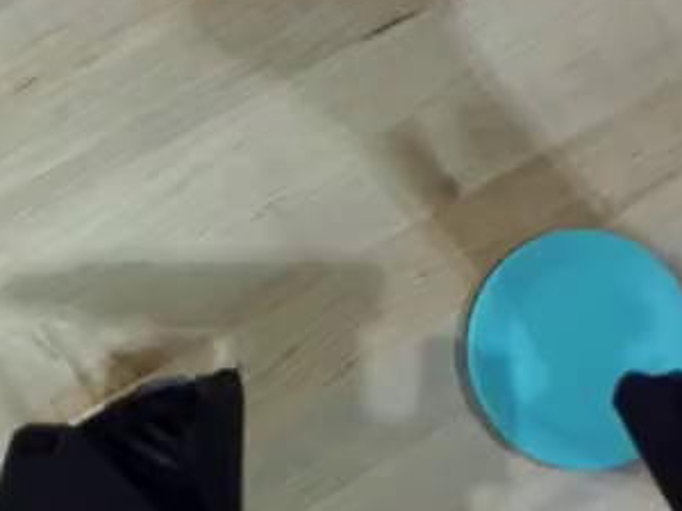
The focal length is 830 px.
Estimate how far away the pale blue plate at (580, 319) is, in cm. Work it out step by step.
Actual size ≈ 11.4 cm
Edge pixels: (507, 439), (646, 251)
Apparent size = √((646 - 507)² + (439 - 251)²) = 234 px
Depth = focal length × actual size / apparent size = 830 × 11.4 / 234 = 40.4 cm
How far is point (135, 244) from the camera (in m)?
0.388
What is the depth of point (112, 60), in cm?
39.1
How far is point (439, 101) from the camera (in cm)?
40.4
